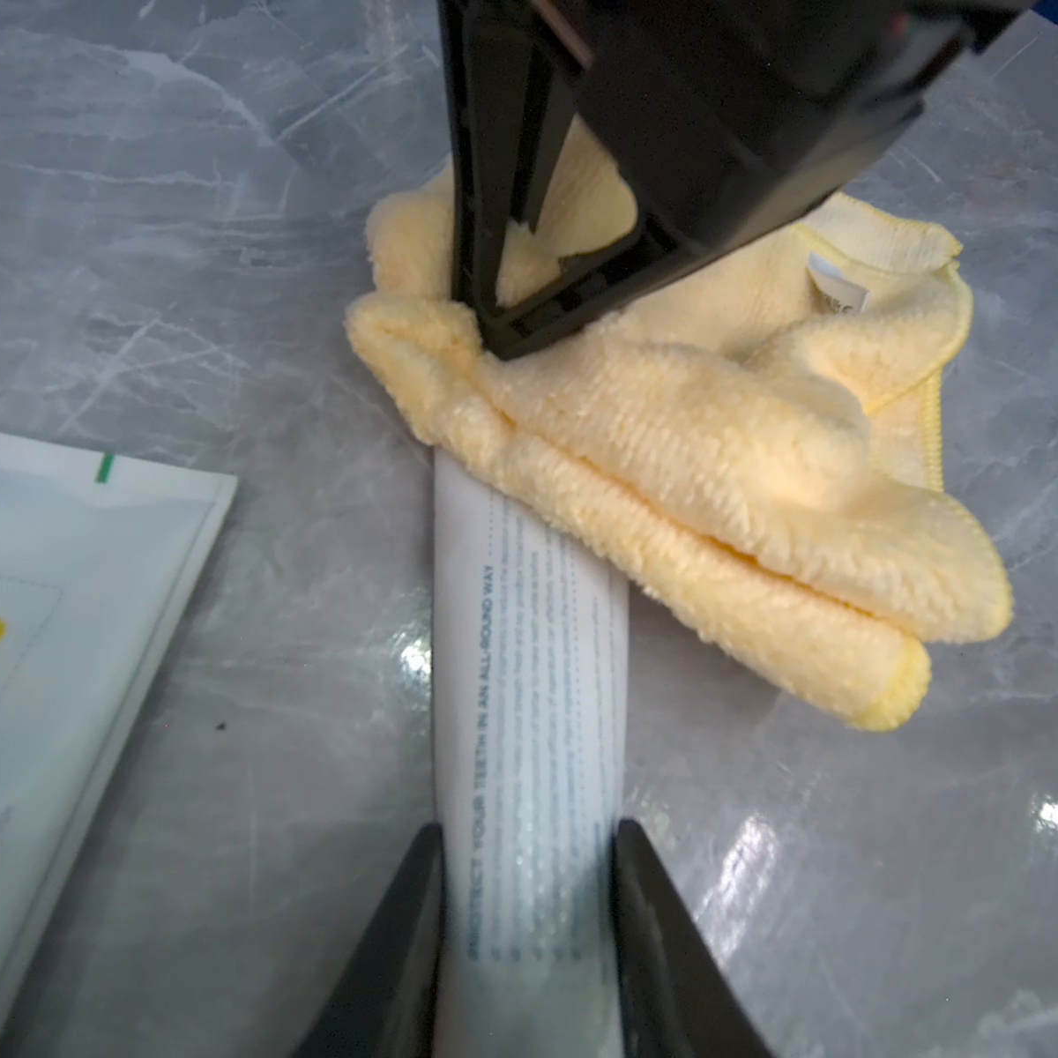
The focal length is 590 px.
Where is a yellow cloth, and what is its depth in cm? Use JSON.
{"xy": [718, 435], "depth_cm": 10.1}
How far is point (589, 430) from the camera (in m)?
0.108
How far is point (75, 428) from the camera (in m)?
0.117
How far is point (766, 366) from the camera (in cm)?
12.4
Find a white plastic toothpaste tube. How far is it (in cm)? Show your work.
Pixel: (530, 604)
Edge pixels: (435, 755), (622, 755)
Size in the image = 622 − 435 = 187 px
Real size ≈ 3.1 cm
Depth = focal length × real size ÷ size in the image = 590 × 3.1 ÷ 187 = 9.8 cm
